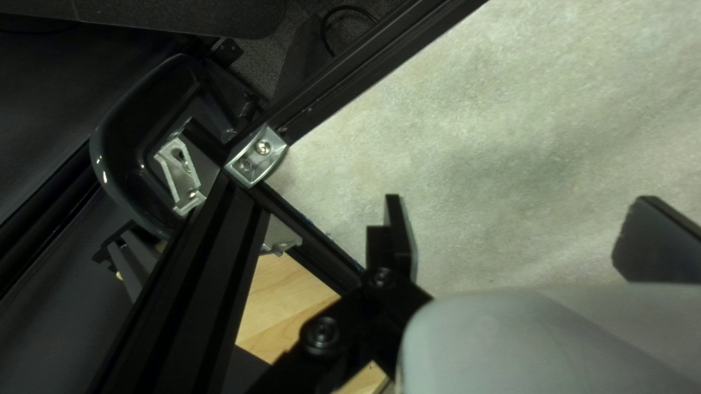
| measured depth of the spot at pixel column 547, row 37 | 19.5 centimeters |
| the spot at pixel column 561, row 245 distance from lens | 28.4 centimeters |
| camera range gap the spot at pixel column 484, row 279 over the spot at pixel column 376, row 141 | 7.7 centimeters |
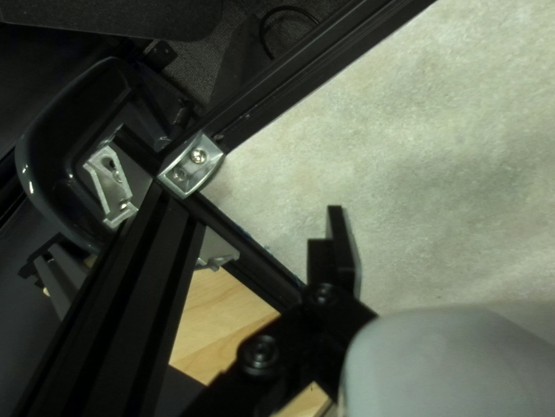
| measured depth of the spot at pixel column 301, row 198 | 25.0 centimeters |
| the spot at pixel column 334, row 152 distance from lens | 23.0 centimeters |
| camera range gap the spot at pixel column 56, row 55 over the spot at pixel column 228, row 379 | 71.4 centimeters |
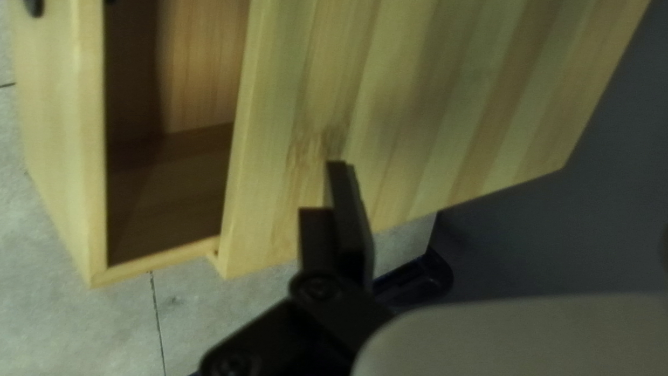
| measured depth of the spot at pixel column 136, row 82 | 20.5 centimeters |
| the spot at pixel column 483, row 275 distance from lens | 64.2 centimeters |
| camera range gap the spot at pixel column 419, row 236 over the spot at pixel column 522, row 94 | 39.6 centimeters |
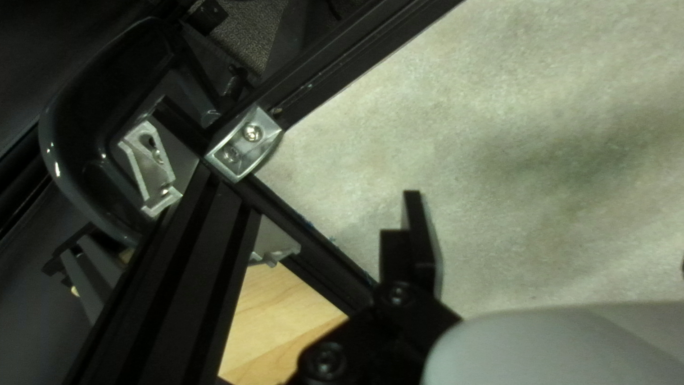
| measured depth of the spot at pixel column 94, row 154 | 23.7 centimeters |
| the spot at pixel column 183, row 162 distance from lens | 21.0 centimeters |
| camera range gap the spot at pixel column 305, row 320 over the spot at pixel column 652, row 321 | 24.5 centimeters |
